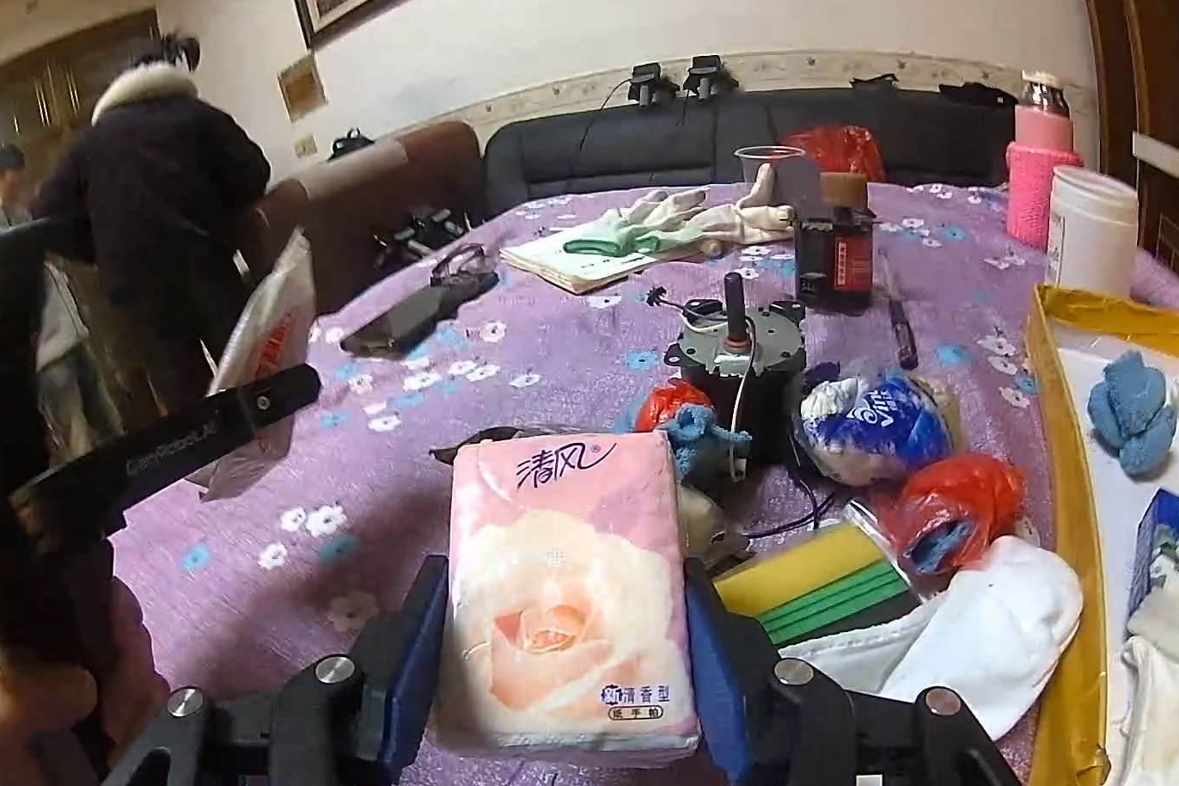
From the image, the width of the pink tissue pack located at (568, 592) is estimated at 5 cm.
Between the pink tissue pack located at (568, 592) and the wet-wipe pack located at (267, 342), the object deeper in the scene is the wet-wipe pack.
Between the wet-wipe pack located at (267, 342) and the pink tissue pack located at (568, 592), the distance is 17 cm.
